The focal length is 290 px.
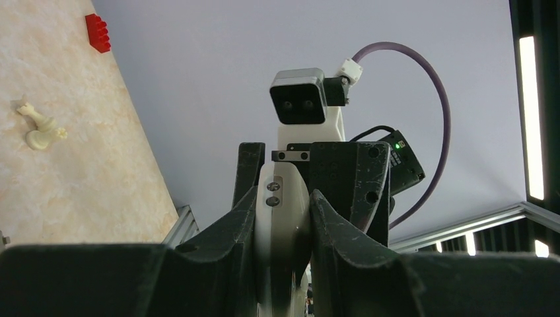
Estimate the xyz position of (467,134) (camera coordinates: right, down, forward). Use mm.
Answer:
(491, -65, 762)

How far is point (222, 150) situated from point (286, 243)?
0.646 m

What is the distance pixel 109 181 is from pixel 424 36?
0.755m

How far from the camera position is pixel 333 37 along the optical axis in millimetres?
681

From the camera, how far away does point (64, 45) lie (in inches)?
18.10

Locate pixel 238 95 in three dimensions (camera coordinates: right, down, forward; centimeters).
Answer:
(-11.4, -15.4, 69.7)

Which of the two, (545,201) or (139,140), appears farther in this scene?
(545,201)

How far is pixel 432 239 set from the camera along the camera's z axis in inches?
31.95

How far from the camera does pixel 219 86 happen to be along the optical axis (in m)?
0.690

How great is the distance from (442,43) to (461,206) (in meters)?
0.451

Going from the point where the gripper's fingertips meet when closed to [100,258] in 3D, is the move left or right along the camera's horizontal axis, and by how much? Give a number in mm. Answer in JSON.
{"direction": "left", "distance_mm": 22}

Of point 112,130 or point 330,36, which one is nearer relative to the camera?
point 112,130

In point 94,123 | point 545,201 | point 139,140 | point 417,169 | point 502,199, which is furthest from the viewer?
point 545,201

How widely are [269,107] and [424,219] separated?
1.787ft

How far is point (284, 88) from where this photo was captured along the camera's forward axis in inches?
9.04

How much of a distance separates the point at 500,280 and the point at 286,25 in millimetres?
715

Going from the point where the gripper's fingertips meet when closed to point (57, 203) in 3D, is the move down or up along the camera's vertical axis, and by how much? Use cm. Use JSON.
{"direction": "down", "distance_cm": 3.8}

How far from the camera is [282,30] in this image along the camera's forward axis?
2.196ft

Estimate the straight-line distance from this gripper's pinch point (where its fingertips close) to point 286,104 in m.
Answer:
0.112

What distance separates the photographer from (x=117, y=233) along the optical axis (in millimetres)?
456

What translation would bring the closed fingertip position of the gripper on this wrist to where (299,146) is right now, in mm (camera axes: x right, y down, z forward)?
(13, -29, 99)

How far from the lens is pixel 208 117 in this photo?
2.313 ft

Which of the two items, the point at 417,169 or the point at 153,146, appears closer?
the point at 417,169

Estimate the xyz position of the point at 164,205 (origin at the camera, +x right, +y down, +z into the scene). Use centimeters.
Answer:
(-27.3, 10.6, 64.7)

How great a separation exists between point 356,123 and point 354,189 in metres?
0.569

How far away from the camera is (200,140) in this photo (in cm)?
71.8

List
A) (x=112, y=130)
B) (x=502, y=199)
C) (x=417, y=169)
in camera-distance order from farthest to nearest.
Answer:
(x=502, y=199) → (x=112, y=130) → (x=417, y=169)
